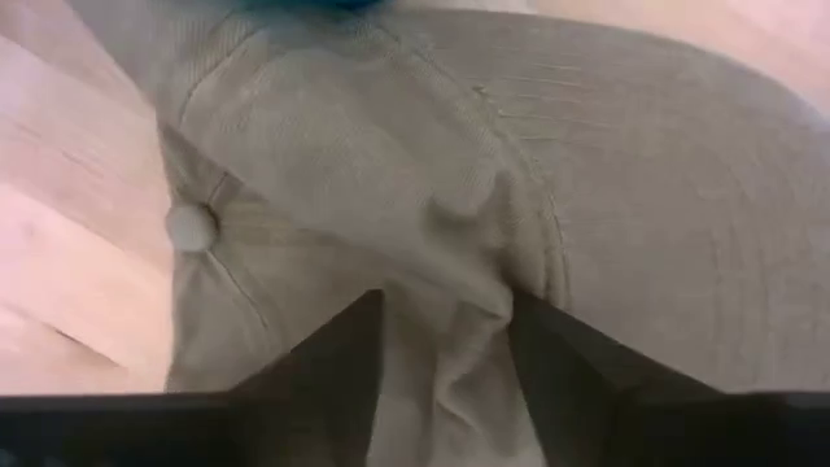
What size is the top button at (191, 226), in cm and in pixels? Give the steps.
Actual size ≈ 1.5 cm
Edges: (191, 204), (191, 251)
Size in the image = 251 - 204 = 47 px
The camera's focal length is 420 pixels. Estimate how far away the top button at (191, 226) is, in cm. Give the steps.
Distance from the camera = focal length · actual size / size in the image = 420 · 1.5 / 47 = 13.4 cm
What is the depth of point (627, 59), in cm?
11.0
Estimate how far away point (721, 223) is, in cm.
11.6
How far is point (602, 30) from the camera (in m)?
0.11
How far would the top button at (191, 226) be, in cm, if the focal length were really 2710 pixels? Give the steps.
Distance from the camera = focal length · actual size / size in the image = 2710 · 1.5 / 47 = 86.5 cm
